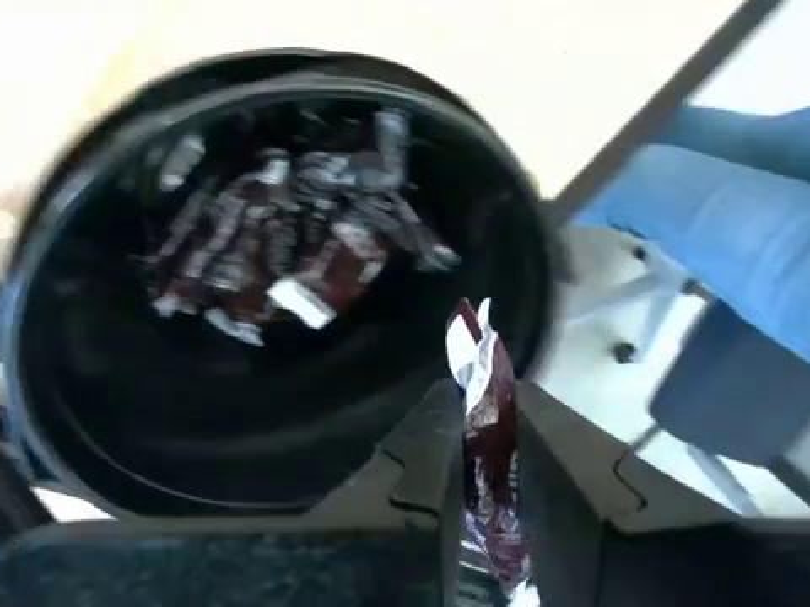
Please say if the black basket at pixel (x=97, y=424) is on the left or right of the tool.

left

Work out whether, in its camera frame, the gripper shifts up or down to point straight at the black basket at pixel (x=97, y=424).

down

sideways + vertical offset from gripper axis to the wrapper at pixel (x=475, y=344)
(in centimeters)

left: 0.3 cm, up: 1.1 cm

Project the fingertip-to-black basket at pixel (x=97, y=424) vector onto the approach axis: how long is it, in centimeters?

approximately 2.6 cm

